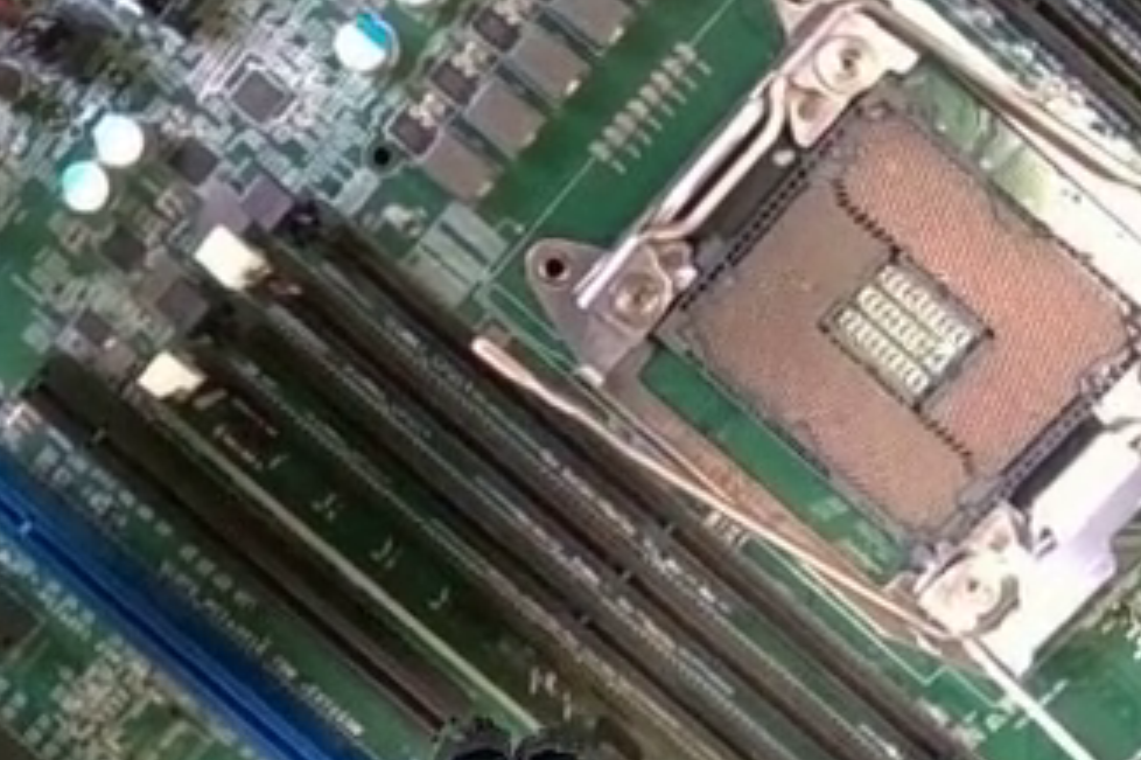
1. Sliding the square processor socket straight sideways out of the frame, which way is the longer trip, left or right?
left
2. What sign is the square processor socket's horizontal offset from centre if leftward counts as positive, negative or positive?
negative
